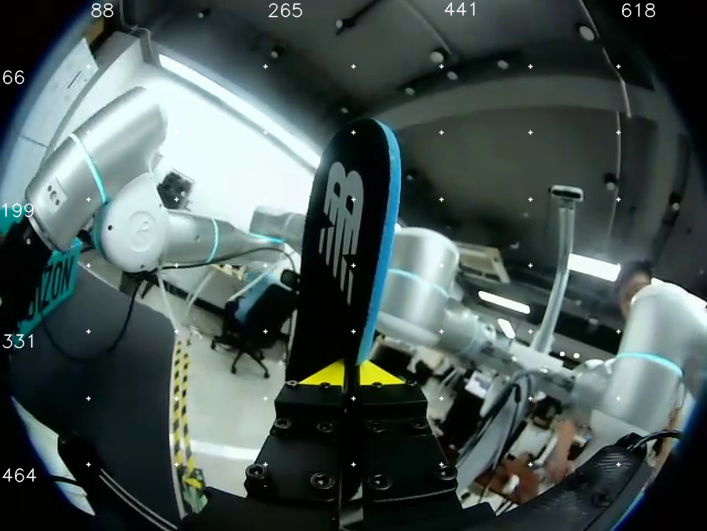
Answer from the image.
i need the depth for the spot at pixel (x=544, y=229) 2.6 m
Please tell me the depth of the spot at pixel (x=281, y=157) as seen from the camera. 2.8 m
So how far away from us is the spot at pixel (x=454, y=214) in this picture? 3.8 m
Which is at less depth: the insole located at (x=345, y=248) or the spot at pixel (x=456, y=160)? the insole located at (x=345, y=248)
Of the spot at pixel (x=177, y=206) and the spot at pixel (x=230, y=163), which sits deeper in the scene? the spot at pixel (x=230, y=163)
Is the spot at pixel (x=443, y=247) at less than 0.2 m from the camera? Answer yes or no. no
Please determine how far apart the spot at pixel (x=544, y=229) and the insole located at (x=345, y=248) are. 3.8 m
